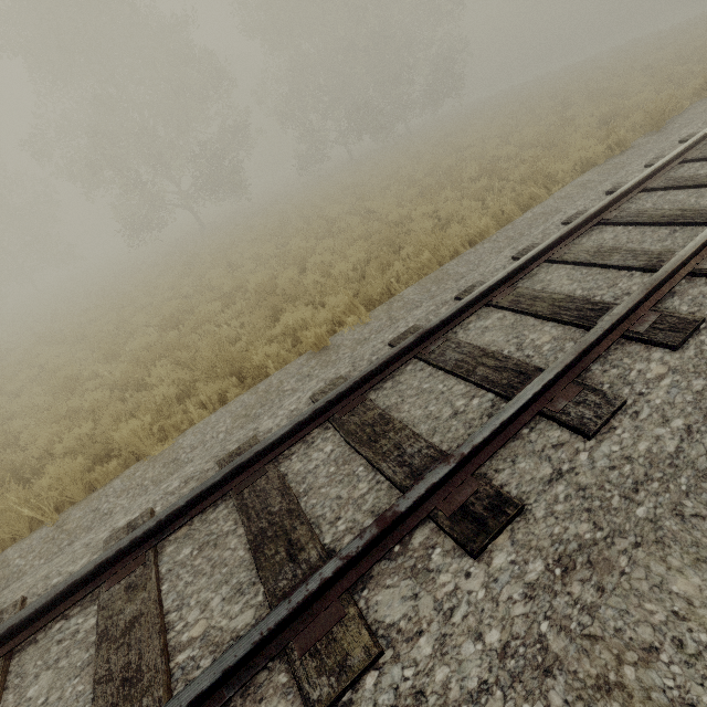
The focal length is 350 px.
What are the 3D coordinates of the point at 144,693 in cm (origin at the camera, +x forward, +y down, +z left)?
(222, 213, 131)

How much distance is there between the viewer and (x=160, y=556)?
3.13 m

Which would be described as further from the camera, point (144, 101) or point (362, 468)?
point (144, 101)

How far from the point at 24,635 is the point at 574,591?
410 centimetres

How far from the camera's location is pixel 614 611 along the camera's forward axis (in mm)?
1915

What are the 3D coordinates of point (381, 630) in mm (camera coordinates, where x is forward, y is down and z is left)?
(2086, 1633, -166)

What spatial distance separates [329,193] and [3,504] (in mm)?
20487

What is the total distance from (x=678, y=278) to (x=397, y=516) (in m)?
3.69

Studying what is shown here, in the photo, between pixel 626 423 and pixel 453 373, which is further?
pixel 453 373

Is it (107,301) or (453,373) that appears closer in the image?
(453,373)

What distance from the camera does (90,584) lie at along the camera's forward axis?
3031mm

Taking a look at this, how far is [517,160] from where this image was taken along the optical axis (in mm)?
11453

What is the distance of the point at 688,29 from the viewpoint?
2450cm

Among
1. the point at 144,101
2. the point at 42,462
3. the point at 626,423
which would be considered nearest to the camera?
the point at 626,423

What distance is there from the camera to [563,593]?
1992mm

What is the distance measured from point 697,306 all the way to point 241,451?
4.68 m

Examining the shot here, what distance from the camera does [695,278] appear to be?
11.8 feet

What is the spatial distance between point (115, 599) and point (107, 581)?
0.24m

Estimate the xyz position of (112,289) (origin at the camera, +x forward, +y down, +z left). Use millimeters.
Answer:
(20953, -3765, 14307)

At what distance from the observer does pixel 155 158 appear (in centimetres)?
2380

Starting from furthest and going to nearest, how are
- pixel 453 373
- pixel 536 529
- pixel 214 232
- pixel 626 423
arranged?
1. pixel 214 232
2. pixel 453 373
3. pixel 626 423
4. pixel 536 529

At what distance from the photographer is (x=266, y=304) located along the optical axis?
8.23m
